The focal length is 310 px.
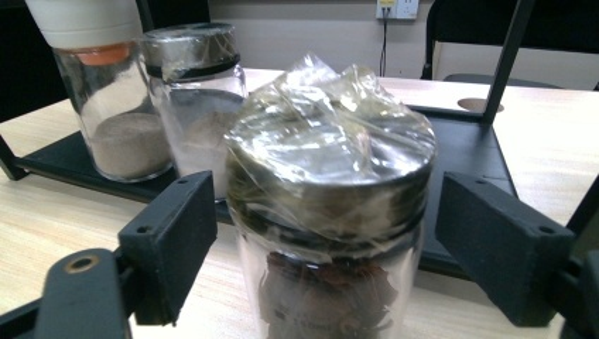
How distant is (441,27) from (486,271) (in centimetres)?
111.0

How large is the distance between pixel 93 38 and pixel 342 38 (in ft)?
5.76

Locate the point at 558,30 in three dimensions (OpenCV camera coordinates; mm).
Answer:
(739, -397, 870)

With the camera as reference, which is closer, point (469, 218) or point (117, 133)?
point (469, 218)

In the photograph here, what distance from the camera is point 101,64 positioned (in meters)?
0.20

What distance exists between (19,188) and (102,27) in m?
0.17

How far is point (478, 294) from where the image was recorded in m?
0.17

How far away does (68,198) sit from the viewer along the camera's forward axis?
9.87 inches

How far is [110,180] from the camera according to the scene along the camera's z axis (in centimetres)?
24.5

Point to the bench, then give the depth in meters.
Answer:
[43, 219], 0.228 meters

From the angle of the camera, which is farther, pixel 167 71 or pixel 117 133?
pixel 117 133

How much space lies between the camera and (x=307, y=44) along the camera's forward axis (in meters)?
1.86

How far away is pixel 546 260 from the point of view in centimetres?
6.0

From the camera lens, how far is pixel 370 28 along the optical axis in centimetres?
168.7

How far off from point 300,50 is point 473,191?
1.96m

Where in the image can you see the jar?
(328,212)

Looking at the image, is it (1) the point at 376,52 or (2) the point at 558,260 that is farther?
(1) the point at 376,52

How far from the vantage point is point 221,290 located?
17.2cm

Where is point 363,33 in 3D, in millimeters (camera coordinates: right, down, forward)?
(362, -762, 1711)
